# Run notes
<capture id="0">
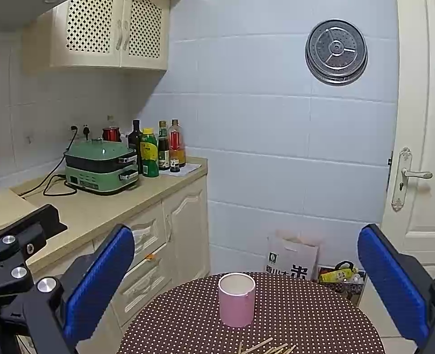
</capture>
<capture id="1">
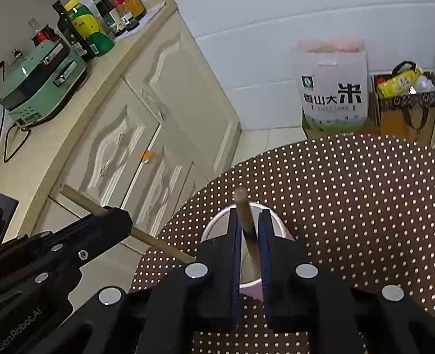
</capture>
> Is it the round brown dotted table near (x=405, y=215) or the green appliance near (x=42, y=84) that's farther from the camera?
the green appliance
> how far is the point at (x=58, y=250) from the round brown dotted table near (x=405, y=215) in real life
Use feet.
1.0 ft
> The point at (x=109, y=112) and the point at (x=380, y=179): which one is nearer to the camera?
the point at (x=380, y=179)
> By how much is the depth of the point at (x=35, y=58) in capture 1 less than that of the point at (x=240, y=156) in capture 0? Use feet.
2.4 ft
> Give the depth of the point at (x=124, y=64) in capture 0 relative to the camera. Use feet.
3.6 ft
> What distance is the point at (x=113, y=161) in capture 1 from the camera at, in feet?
2.3 ft
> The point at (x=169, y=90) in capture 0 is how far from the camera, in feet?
4.6 ft
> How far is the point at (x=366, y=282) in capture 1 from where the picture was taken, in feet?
0.8 ft
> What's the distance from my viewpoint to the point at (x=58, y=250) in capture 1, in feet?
0.4 ft
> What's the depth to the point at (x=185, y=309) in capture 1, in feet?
0.2 ft
